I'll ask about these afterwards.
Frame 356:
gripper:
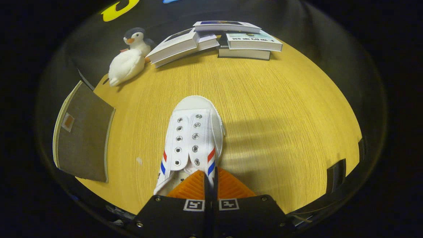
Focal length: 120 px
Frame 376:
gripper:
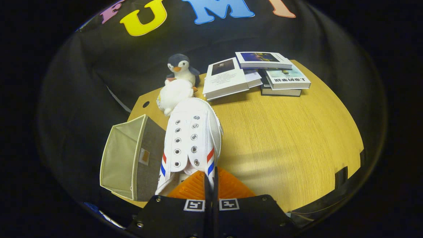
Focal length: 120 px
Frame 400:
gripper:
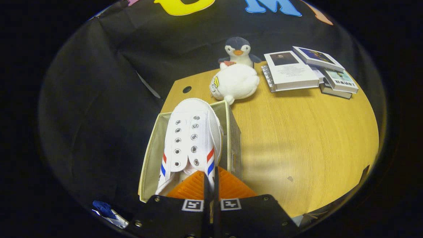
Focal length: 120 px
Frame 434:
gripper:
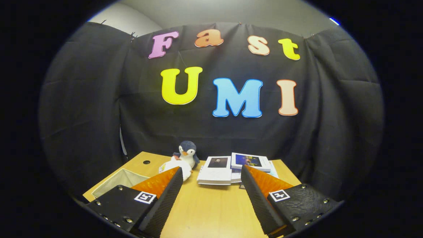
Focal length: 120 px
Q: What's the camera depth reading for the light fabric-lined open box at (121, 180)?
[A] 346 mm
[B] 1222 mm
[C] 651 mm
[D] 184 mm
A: A
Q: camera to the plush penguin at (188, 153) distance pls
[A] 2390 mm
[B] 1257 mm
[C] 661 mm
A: C
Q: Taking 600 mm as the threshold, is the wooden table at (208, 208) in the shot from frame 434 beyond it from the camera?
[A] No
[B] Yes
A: A
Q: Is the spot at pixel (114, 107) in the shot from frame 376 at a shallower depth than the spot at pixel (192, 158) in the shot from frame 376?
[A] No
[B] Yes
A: A
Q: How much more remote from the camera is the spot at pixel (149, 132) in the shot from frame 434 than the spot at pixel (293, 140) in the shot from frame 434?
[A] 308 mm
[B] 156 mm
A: B
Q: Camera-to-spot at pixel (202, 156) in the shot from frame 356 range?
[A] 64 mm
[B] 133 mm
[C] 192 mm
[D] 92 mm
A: B
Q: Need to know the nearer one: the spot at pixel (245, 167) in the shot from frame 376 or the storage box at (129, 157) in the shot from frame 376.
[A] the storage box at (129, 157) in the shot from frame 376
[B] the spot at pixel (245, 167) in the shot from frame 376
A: B
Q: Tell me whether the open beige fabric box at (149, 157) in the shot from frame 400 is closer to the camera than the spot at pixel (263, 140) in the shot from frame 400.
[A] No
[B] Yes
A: B
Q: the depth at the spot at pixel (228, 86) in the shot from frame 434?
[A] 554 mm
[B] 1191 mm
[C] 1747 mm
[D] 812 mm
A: D
